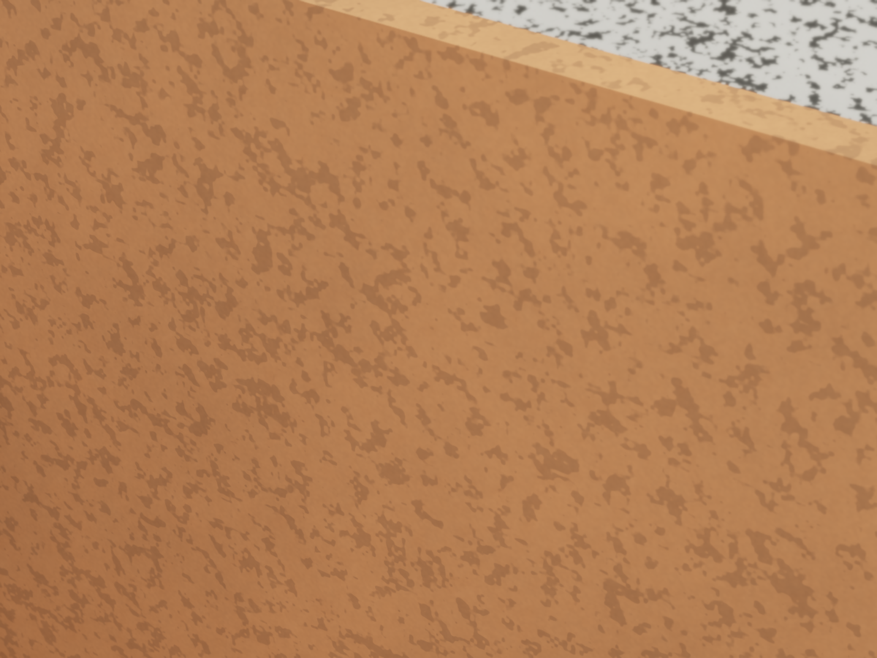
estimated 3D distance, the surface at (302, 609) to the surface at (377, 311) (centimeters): 7
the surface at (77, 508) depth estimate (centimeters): 33
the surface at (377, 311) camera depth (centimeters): 26
